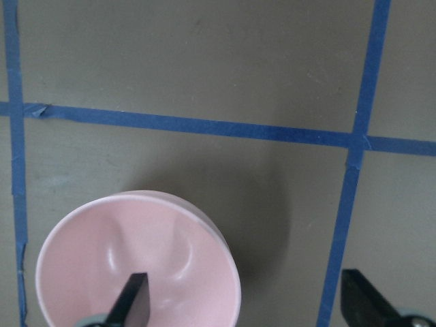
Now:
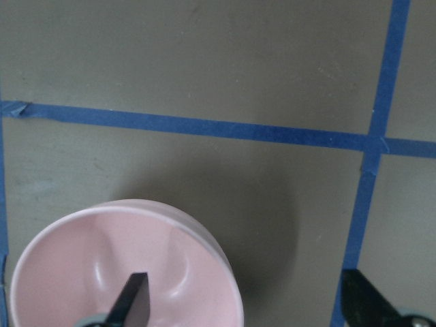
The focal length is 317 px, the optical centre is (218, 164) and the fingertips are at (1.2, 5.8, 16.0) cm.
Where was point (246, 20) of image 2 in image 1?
[243, 31]
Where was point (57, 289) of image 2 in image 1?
[74, 273]
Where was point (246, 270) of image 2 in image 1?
[243, 254]
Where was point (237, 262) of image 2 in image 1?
[235, 246]
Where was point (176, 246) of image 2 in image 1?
[180, 234]
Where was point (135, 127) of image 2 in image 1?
[144, 126]
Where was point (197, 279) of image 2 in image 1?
[199, 264]
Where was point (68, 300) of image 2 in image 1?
[84, 282]
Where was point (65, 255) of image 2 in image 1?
[82, 241]
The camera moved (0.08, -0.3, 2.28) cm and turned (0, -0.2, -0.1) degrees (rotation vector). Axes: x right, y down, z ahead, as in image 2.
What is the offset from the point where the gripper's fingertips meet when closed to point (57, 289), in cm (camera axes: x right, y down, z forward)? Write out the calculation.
Same point in image 1: (74, 273)
Lens distortion: small
Without the rotation = (74, 273) rotated by (0, 0.2, 0.1) degrees = (75, 273)
Shift in x = 75 - 57 = 18 px
Pixels from centre = 75 - 218 = -143 px
Depth = (focal length * move right - pixels from centre * move ahead) / shift = (317 * 0.08 - (-143) * 2.28) / 18 = (25.36 - (-326.04)) / 18 = 351.4 / 18 = 19.5 cm
Right of the camera = (x - centre x) * depth / focal length = (57 - 218) * 19.5 / 317 = -9.9 cm
Down from the camera = (y - centre y) * depth / focal length = (289 - 164) * 19.5 / 317 = 7.7 cm
From the fingertips = (right, down, depth) - fingertips = (-9.9, 7.7, 19.5) - (1.2, 5.8, 16.0) = (-11.1, 1.9, 3.5) cm
Between the fingers? no
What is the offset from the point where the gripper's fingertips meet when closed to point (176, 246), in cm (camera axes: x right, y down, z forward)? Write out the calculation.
Same point in image 1: (180, 234)
Lens distortion: small
Without the rotation = (180, 234) rotated by (0, 0.2, 0.1) degrees = (181, 234)
Shift in y = 234 - 246 = -12 px
Pixels from centre = 234 - 164 = 70 px
Depth = (focal length * move down - pixels from centre * move ahead) / shift = (317 * (-0.3) - 70 * 2.28) / (-12) = (-95.1 - 159.6) / (-12) = -254.7 / (-12) = 21.2 cm
Right of the camera = (x - centre x) * depth / focal length = (176 - 218) * 21.2 / 317 = -2.8 cm
Down from the camera = (y - centre y) * depth / focal length = (246 - 164) * 21.2 / 317 = 5.5 cm
From the fingertips = (right, down, depth) - fingertips = (-2.8, 5.5, 21.2) - (1.2, 5.8, 16.0) = (-4.0, -0.3, 5.2) cm
Between the fingers? no
